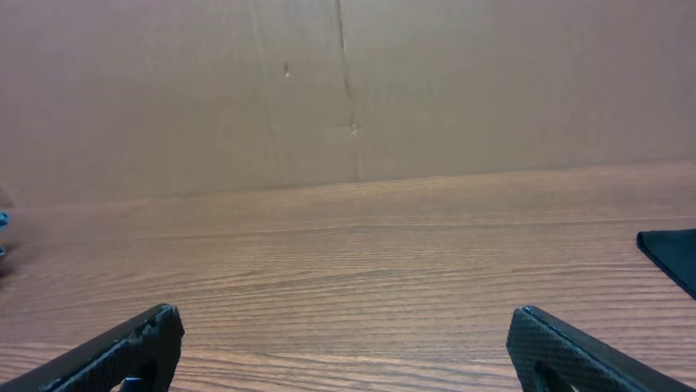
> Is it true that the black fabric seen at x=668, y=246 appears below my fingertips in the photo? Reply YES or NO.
NO
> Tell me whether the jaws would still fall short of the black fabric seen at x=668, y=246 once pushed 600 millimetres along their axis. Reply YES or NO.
NO
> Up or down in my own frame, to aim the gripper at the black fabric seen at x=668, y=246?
down
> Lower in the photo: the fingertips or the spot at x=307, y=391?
the spot at x=307, y=391
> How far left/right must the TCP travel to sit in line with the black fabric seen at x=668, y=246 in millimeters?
334 millimetres to the right
